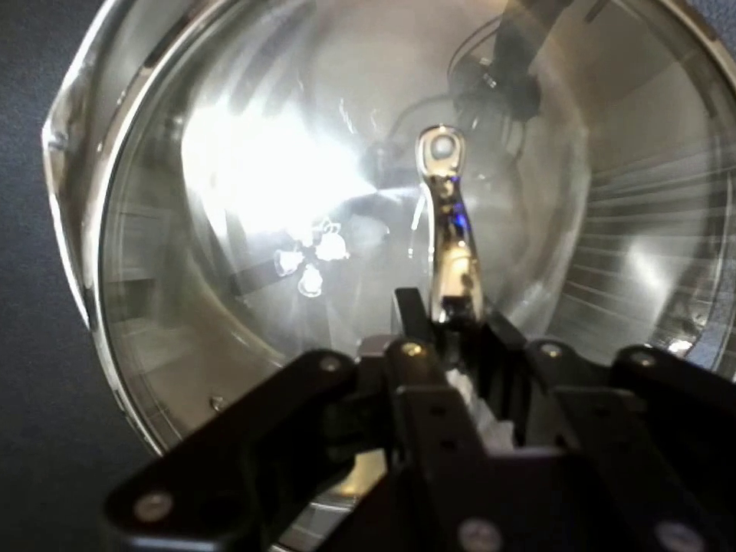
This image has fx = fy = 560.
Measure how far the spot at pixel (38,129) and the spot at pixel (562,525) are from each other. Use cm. About 33.3 centimeters, straight-line.
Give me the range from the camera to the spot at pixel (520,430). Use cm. Around 13.3 centimeters.
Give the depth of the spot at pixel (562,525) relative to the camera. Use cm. Approximately 8.3 centimeters.
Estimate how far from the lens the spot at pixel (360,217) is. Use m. It's about 0.312 meters away.
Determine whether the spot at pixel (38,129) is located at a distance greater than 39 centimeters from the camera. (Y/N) N
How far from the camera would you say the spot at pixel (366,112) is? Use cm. Close to 30.0 centimeters.
